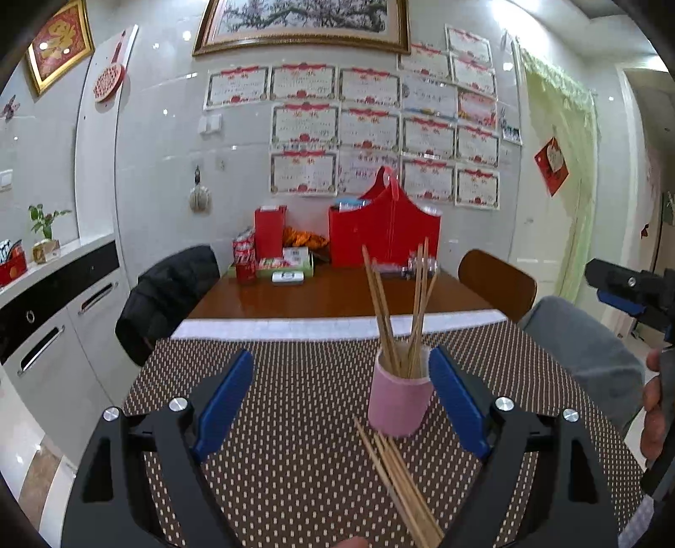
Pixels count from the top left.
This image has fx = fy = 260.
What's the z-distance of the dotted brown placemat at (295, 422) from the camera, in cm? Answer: About 32 cm
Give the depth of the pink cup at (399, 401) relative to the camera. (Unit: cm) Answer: About 27 cm
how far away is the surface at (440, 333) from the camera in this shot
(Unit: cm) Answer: About 53 cm
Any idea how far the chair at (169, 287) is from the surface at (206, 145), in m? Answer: About 0.65 m
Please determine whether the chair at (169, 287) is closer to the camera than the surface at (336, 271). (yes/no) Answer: Yes
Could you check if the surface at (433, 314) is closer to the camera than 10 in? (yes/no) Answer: No
